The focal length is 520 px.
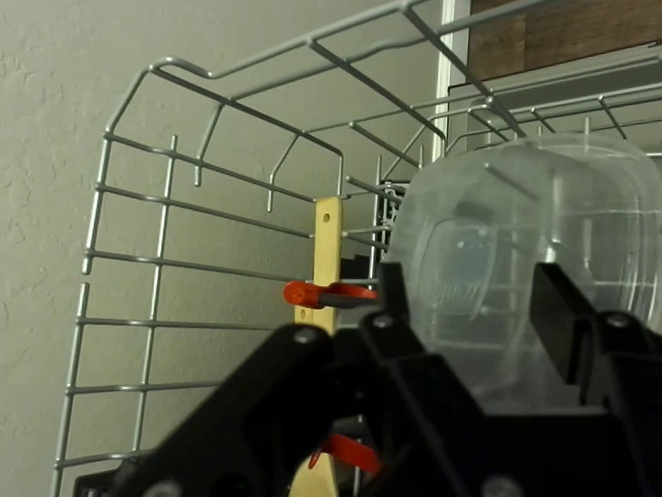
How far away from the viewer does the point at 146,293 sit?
0.452m

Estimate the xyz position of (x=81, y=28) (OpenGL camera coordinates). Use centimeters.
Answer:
(-19.5, 17.3, -42.7)

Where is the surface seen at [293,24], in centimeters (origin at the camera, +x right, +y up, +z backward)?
(-4.0, 24.8, -58.0)

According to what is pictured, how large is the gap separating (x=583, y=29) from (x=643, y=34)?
104 millimetres

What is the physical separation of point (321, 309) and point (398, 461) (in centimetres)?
24.5

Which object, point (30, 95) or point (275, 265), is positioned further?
point (275, 265)

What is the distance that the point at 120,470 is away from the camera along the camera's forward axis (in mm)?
311

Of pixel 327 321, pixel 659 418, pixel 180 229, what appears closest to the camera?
pixel 659 418

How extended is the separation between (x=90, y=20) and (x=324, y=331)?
1.350 ft

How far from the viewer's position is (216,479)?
0.269 ft

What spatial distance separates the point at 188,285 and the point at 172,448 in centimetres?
38.9

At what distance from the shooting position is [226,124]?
50.0 cm

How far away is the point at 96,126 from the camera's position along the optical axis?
0.433 metres

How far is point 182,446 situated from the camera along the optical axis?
89 millimetres

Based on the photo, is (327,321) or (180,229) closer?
(327,321)

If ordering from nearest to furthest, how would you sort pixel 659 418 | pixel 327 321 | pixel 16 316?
pixel 659 418, pixel 327 321, pixel 16 316

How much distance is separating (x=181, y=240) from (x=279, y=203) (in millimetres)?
99

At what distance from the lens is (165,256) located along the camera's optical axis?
458 mm

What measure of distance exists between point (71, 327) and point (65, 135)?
147mm

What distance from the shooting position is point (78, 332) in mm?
304

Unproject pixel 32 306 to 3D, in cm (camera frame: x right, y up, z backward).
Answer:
(-21.5, -4.2, -39.8)

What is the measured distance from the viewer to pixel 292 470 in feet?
0.372

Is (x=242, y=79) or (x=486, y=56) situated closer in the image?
(x=242, y=79)
